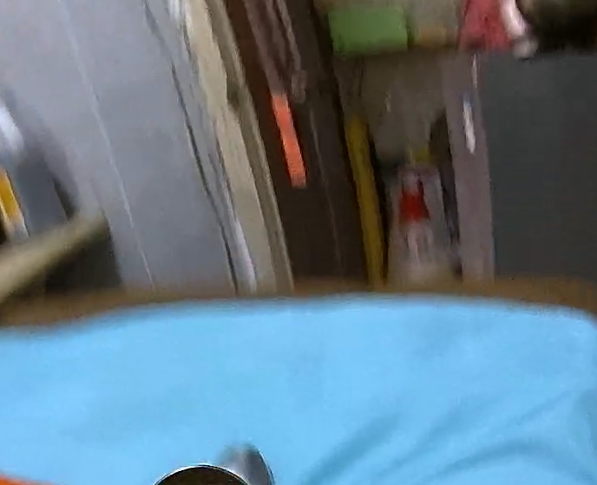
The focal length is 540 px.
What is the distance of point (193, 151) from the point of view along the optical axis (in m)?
0.737

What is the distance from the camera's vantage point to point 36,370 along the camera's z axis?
325 mm

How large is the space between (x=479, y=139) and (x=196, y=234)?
0.594m

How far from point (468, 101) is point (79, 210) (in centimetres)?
77.6

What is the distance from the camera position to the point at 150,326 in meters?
0.338

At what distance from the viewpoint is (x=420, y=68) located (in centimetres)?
179.3

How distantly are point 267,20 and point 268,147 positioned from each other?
78.2cm

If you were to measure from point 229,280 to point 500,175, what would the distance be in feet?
1.859

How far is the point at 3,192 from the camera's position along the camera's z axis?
703 millimetres

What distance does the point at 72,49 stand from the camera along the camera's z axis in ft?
2.311

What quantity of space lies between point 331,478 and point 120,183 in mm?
655

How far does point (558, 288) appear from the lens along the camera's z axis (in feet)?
1.031

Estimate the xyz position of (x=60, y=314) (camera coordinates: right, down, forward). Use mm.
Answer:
(-196, 55, 409)

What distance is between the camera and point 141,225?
797mm

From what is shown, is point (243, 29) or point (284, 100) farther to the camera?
point (284, 100)

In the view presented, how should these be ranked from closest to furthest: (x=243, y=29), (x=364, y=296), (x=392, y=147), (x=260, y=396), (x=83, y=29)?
(x=260, y=396) → (x=364, y=296) → (x=83, y=29) → (x=243, y=29) → (x=392, y=147)

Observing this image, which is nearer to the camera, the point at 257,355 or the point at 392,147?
the point at 257,355

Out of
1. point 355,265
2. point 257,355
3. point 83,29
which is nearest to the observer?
point 257,355

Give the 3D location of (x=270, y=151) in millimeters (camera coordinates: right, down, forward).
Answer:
(-39, -139, 806)

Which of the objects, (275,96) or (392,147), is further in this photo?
(392,147)

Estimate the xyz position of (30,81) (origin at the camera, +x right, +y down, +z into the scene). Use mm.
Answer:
(-394, -272, 735)

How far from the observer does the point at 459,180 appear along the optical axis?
136.2 centimetres

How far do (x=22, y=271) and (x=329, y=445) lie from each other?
21.41 inches
